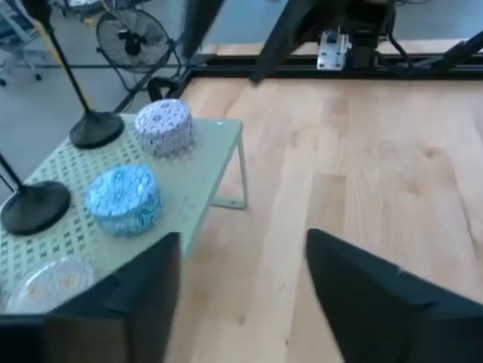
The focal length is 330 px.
- So how far away from us is the round patterned tin seen at (164, 119) in this picture? Round it. Tell me briefly.
- Close to 33 centimeters.
- What's the minimum gripper opening that fits around the round patterned tin seen at (164, 119)? Round it. Tell me briefly.
- 6 centimeters wide.
- how wide the round blue patterned container seen at (124, 198) is? Round it. Tell me briefly.
- About 6 centimeters, judging by the image.
